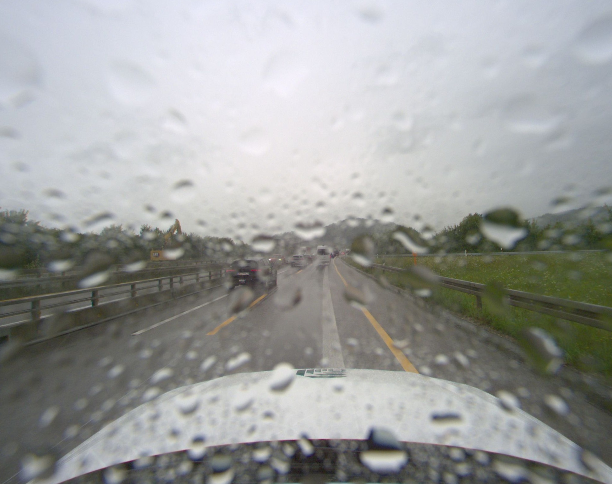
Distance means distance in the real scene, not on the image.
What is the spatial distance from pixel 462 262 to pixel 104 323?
21.3 metres

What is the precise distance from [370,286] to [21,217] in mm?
47750

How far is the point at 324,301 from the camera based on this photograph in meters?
9.74

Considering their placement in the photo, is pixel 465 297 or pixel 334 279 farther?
pixel 334 279

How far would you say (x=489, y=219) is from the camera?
50364 mm

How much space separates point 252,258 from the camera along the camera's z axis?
13.2 m

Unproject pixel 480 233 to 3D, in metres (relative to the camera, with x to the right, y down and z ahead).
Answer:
(28.56, -1.39, 49.25)

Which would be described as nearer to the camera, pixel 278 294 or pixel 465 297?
pixel 465 297

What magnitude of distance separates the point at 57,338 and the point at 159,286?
430cm

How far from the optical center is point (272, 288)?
42.7 feet

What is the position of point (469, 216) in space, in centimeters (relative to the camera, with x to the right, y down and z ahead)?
(2947, -447, 5424)

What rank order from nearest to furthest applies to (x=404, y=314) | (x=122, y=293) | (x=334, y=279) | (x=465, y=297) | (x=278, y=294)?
(x=404, y=314) → (x=122, y=293) → (x=465, y=297) → (x=278, y=294) → (x=334, y=279)

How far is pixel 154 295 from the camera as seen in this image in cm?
978

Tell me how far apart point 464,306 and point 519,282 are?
690 centimetres

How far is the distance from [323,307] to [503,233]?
45890 millimetres

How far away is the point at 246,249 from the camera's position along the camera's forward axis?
13.1m

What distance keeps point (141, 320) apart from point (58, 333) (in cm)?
194

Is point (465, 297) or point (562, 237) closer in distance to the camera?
point (465, 297)

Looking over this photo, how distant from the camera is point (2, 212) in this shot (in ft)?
131

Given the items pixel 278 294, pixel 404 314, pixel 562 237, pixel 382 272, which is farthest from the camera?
pixel 562 237

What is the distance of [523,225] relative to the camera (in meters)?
41.9

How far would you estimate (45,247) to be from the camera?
42161 millimetres

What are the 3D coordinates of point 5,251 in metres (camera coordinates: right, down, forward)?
(-34.96, 1.10, 37.25)
